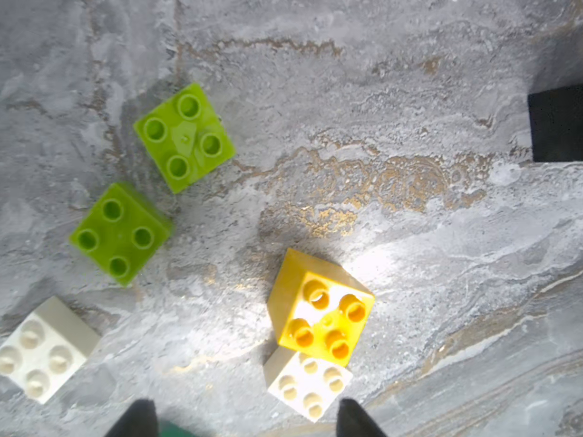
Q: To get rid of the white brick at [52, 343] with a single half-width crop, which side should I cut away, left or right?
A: left
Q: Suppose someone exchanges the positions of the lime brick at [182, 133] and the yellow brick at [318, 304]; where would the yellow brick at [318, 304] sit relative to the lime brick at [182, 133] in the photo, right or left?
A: left
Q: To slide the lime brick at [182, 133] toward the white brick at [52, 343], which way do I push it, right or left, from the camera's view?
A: left
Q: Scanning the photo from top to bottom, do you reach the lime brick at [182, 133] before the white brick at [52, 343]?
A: yes
